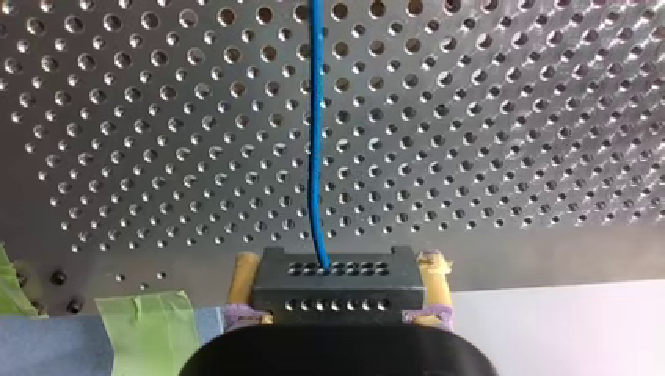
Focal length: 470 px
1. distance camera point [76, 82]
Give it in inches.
The depth is 10.5 in.
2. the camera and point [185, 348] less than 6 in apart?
no
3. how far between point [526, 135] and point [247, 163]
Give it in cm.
Just about 17.8 cm.
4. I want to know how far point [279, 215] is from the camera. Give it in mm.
Approximately 325 mm.
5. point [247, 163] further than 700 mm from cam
no
